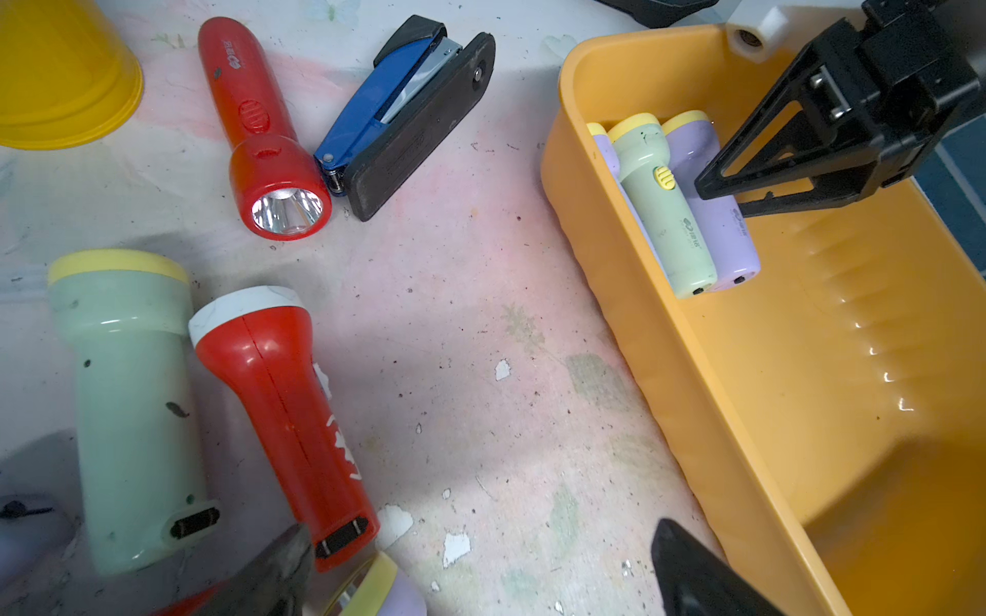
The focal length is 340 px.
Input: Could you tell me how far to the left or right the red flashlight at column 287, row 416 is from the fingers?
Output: 8.4 cm to the left
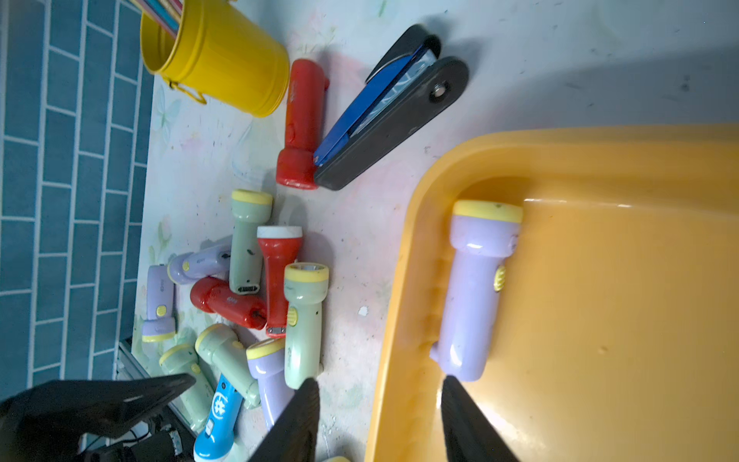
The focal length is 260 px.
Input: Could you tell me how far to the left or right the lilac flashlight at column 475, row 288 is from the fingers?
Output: 7.0 cm to the right
